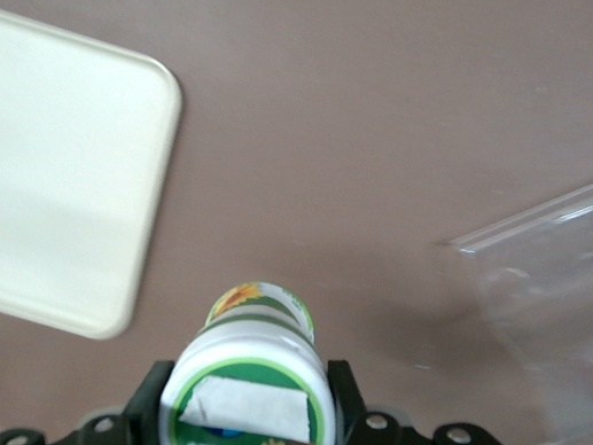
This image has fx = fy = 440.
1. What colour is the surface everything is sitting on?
The surface is a dull brownish colour.
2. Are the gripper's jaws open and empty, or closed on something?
Closed on something.
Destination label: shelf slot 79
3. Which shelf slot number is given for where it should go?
It should go to shelf slot 79.
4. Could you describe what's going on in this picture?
A black gripper at the bottom edge appears to hold a rounded white container with green labelling above a plain brownish surface. A pale, flat, round-cornered object lies at the upper left, and part of a clear plastic container shows on the right.
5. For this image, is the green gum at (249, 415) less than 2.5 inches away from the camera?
No
